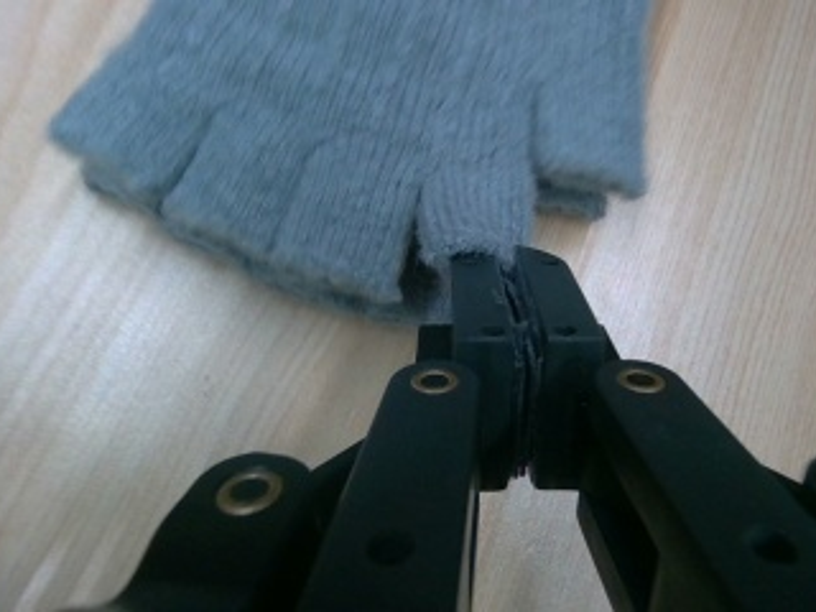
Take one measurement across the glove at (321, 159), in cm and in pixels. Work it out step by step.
Actual size ≈ 12.3 cm
Edge pixels: (82, 159), (641, 159)
Size in the image = 641 - 82 = 559 px
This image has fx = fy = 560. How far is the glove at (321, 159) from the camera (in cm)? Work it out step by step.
Distance from the camera = focal length * actual size / size in the image = 560 * 12.3 / 559 = 12.3 cm
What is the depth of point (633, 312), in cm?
13.9
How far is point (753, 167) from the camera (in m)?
0.155
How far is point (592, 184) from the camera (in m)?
0.126
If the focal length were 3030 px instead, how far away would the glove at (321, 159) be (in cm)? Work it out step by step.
Distance from the camera = focal length * actual size / size in the image = 3030 * 12.3 / 559 = 66.7 cm
